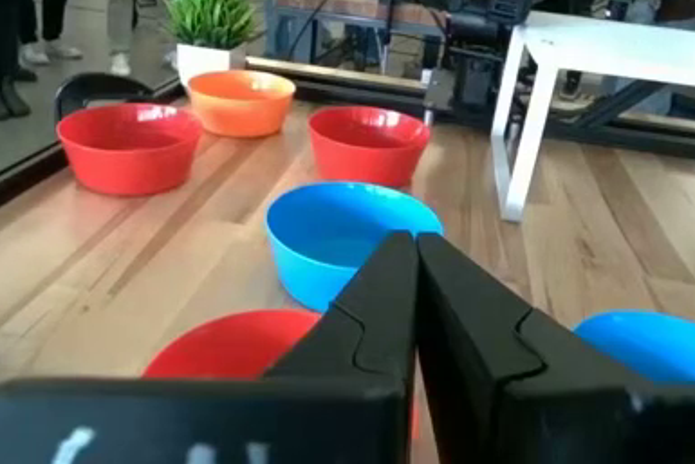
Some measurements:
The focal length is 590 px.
| distance from fingertips to the blue bowl near (x=331, y=221) | 347 mm |
